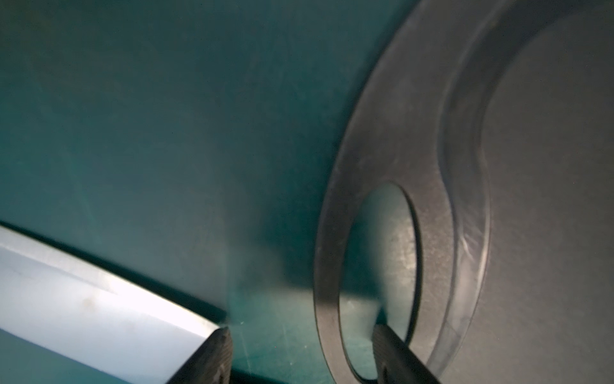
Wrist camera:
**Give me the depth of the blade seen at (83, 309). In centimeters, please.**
Depth: 10.8 centimeters.

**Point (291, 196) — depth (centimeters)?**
That's 7.0 centimeters.

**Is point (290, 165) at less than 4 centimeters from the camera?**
Nope

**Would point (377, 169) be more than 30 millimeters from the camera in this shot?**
Yep

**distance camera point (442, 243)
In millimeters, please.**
Point (442, 243) sits about 70 millimeters away.

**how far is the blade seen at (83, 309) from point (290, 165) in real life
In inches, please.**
Somewhere around 5.1 inches.

